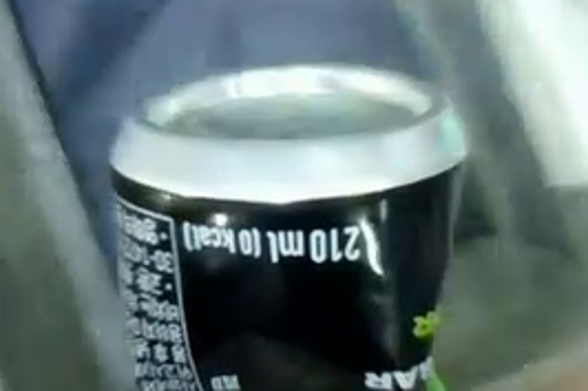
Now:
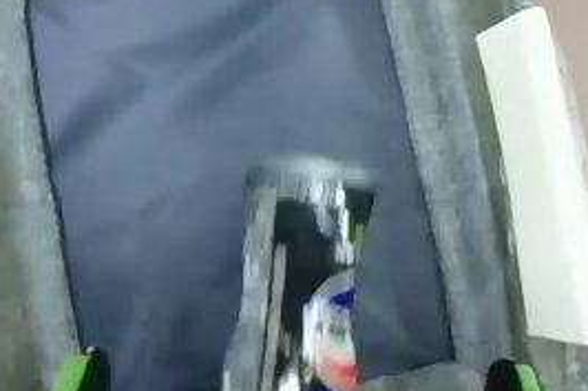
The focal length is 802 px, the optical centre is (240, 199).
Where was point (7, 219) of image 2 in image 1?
[18, 180]
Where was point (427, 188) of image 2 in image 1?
[423, 53]
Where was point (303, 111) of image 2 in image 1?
[284, 8]
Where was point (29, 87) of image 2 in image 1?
[22, 52]
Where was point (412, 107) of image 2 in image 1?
out of view
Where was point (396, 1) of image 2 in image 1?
out of view
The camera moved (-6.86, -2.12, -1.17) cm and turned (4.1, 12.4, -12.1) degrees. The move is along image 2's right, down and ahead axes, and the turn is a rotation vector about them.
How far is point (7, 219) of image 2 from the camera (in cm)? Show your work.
Match in image 1: (18, 180)
Lens distortion: too large to triangulate
Depth ~ 32.4 cm
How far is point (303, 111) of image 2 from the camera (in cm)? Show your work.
Match in image 1: (284, 8)
Lens distortion: small
Corrected for the turn = (284, 8) rotated by (-4.1, -12.4, 12.1) degrees = (144, 62)
Shift in x = 144 - 303 = -159 px
Pixels from centre = 144 - 240 = -96 px
Depth = (focal length * move right - pixels from centre * move ahead) / shift = (802 * (-6.86) - (-96) * (-1.17)) / (-159) = (-5501.72 - 112.32) / (-159) = -5614.04 / (-159) = 35.3 cm
